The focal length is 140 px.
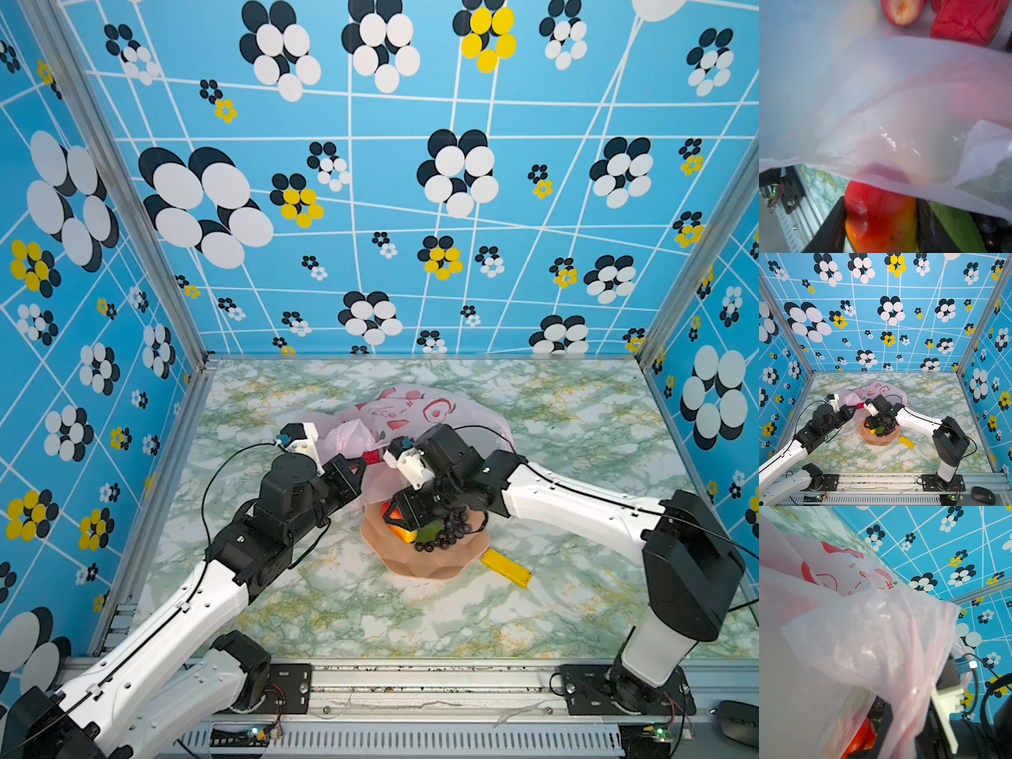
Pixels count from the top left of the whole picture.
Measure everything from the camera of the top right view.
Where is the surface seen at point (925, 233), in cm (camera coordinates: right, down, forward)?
(1.9, 5.0, 7.2)

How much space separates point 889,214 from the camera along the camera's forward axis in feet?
0.260

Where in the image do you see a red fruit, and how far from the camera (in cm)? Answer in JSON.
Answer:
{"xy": [967, 19], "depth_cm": 13.7}

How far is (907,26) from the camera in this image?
211mm

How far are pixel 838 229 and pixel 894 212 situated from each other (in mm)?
30

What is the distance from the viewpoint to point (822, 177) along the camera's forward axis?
0.288 metres

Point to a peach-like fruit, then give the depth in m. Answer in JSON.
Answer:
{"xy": [903, 10], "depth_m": 0.177}

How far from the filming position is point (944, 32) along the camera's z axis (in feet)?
0.501

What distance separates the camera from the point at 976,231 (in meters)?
0.116

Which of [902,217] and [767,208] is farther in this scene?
[767,208]

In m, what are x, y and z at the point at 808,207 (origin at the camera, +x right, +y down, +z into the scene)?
(-0.167, 0.163, 0.300)

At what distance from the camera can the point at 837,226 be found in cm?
7.0

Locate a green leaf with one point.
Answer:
(956, 226)

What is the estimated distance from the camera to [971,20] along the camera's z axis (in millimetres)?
136

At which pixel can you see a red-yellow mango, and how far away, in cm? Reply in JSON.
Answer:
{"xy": [881, 216], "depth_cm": 7.8}

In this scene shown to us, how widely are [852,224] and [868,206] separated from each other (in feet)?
0.043

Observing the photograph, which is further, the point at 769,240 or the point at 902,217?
the point at 769,240

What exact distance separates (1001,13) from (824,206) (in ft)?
1.209

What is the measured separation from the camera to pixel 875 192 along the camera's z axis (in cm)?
8.2

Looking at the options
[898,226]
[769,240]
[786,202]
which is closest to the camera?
[898,226]

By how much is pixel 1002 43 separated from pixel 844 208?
0.746 feet
